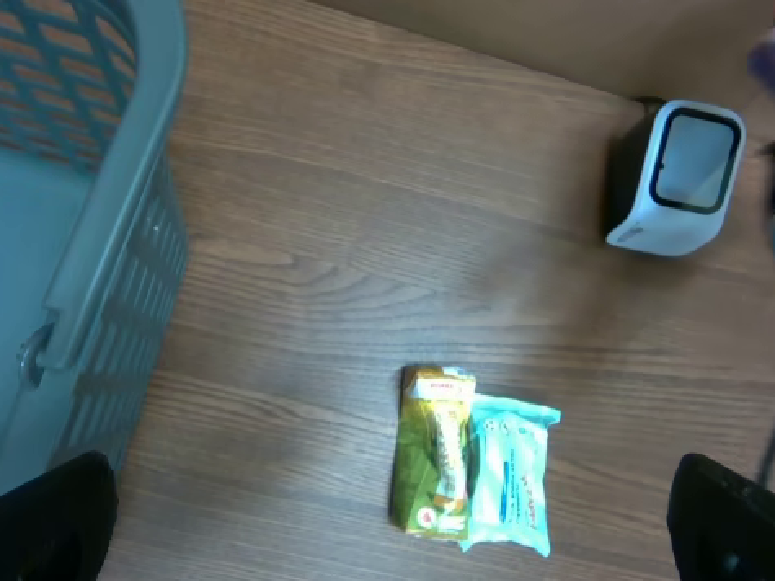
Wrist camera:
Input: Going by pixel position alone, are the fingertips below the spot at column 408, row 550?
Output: No.
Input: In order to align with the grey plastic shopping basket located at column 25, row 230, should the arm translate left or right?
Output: Left.
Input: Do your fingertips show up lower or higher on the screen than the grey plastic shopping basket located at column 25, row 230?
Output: Lower.
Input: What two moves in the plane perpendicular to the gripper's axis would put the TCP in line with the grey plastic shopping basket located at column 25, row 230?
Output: Left 29.0 cm and down 6.8 cm.
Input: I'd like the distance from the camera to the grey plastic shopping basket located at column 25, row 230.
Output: 42.5 cm.
